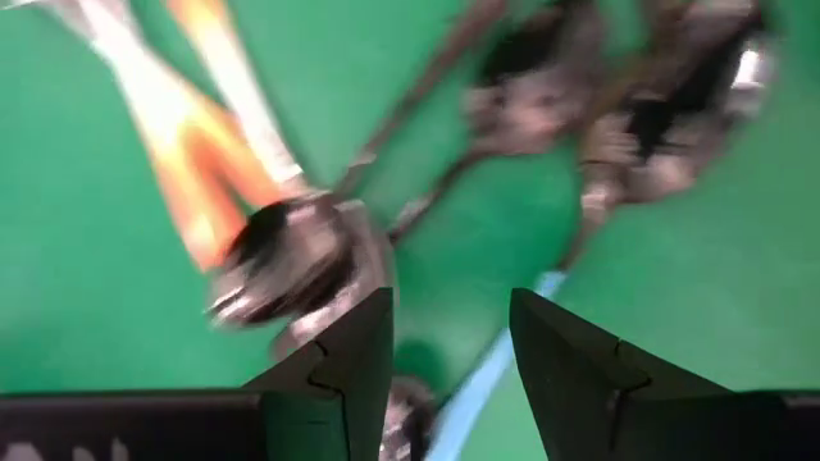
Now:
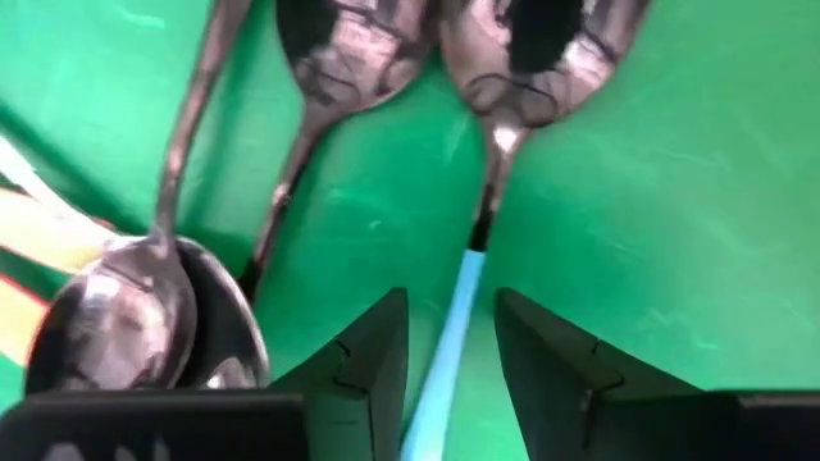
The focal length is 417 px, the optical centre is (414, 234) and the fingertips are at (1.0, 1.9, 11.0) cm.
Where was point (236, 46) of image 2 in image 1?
[436, 90]
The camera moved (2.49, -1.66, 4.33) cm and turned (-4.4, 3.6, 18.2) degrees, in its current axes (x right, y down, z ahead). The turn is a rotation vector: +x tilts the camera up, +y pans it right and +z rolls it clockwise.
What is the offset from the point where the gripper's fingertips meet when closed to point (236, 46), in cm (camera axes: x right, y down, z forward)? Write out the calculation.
Same point in image 1: (436, 90)
Lens distortion: small
With the camera's turn undone = (436, 90) rotated by (4.4, -3.6, -18.2) degrees = (358, 58)
Shift in x = 358 − 236 = 122 px
Pixels from centre = 358 − 414 = -56 px
Depth = (focal length × move right − pixels from centre × move ahead) ÷ shift = (417 × 2.49 − (-56) × 4.33) ÷ 122 = (1038.33 − (-242.48)) ÷ 122 = 1280.81 ÷ 122 = 10.5 cm
Right of the camera = (x − centre x) × depth ÷ focal length = (236 − 414) × 10.5 ÷ 417 = -4.5 cm
Down from the camera = (y − centre y) × depth ÷ focal length = (46 − 234) × 10.5 ÷ 417 = -4.7 cm
From the fingertips = (right, down, depth) − fingertips = (-4.5, -4.7, 10.5) − (1.0, 1.9, 11.0) = (-5.5, -6.6, -0.5) cm
Is that point where the fingertips would close? no
